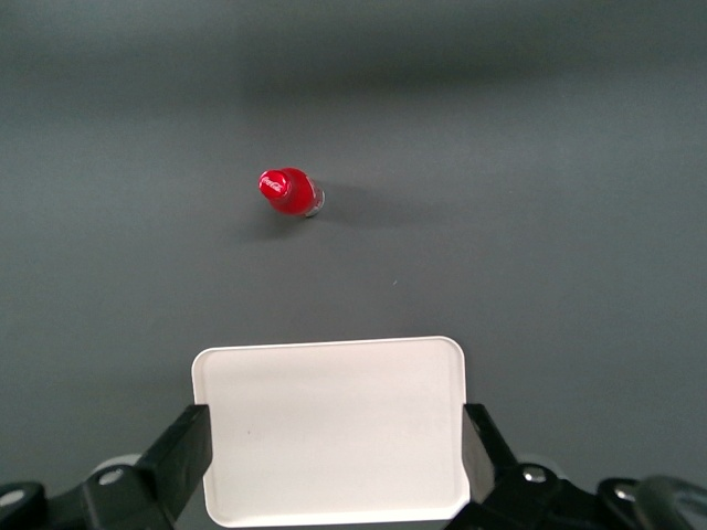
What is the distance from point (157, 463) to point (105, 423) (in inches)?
23.98

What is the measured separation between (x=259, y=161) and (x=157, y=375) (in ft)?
1.087

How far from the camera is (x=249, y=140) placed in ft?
1.858

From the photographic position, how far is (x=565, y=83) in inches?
21.76

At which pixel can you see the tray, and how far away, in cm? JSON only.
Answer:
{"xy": [330, 425], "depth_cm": 59.1}

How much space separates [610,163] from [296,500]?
632 millimetres

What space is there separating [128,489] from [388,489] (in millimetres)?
576

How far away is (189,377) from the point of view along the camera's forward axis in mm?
594

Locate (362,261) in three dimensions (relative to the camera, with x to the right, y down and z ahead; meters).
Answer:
(0.006, -0.006, 0.577)

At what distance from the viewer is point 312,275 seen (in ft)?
1.902

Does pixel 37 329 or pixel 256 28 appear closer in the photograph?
pixel 256 28

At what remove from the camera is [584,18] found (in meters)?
0.545

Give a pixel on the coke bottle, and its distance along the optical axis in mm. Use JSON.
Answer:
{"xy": [291, 194], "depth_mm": 418}

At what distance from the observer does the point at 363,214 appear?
22.51 inches

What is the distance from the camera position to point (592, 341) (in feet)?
1.896

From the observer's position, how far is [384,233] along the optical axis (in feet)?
1.881

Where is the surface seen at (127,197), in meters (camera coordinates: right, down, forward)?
(-0.314, -0.094, 0.576)
